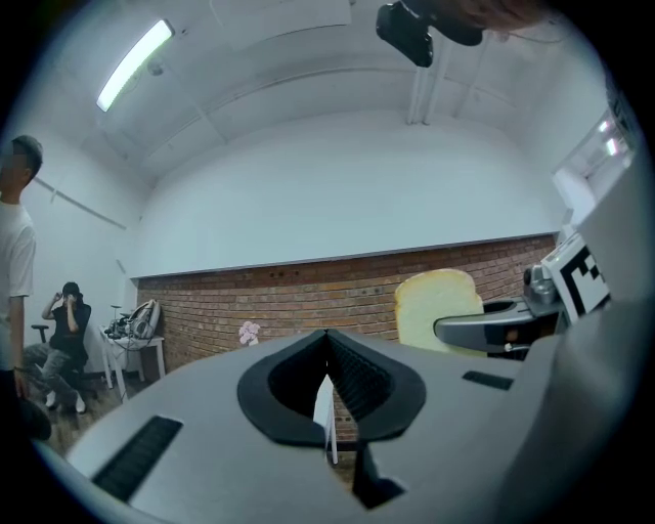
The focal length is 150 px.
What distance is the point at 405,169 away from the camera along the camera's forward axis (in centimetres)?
102.2

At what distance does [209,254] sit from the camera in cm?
103.9

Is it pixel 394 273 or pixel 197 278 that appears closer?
pixel 394 273

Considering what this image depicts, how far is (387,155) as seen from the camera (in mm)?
1074

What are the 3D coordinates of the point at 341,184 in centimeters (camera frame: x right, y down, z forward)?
(9.7, -54.4, 104.3)

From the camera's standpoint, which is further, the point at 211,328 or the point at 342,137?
the point at 342,137

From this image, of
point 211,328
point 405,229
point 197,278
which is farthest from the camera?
point 197,278

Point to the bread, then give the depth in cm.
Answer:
(438, 305), 14.4 cm

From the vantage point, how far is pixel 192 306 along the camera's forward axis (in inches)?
43.15

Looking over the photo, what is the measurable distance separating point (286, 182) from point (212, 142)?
1.436 meters

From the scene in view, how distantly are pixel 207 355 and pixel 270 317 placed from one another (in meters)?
0.717

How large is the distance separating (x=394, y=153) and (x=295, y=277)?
1.281m

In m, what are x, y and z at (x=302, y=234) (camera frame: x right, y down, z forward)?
(-0.164, -0.164, 0.978)

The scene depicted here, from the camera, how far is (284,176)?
1132 mm

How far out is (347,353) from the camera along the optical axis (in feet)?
0.269

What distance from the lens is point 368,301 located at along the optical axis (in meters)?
0.953

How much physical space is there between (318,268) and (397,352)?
0.985 meters

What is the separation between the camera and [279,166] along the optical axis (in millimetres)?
1172
